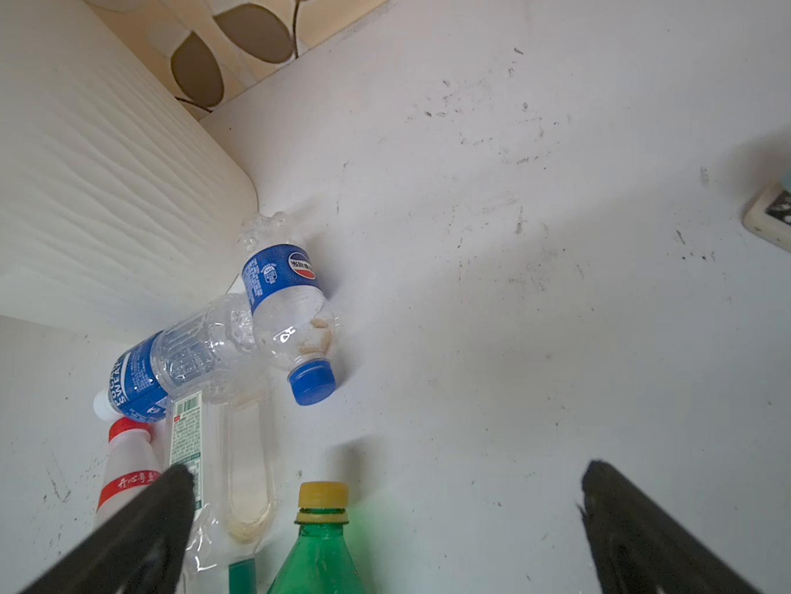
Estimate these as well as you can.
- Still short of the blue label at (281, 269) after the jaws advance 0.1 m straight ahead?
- yes
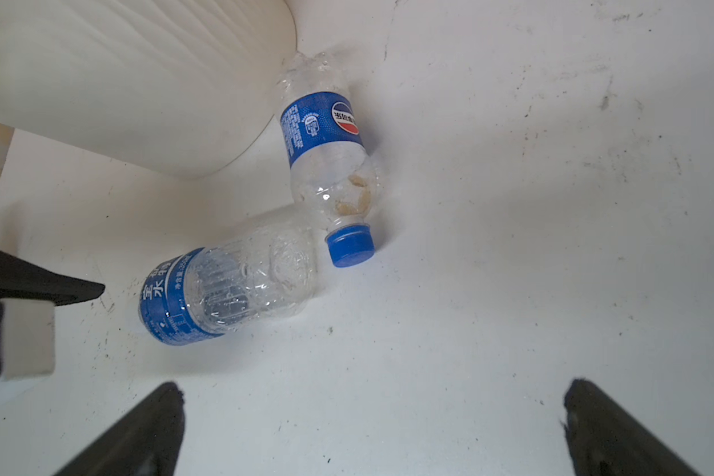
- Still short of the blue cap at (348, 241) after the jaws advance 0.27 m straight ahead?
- no
